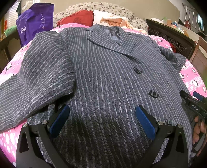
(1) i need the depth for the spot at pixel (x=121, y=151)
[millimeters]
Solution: roughly 68 mm
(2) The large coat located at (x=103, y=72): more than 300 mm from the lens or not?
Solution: no
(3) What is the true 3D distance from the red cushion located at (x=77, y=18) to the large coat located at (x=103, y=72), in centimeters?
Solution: roughly 82.2 cm
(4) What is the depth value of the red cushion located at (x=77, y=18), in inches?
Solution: roughly 22.6 in
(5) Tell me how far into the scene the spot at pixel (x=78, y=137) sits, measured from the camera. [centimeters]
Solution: roughly 8.0 cm
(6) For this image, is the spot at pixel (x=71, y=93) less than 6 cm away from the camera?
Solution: no
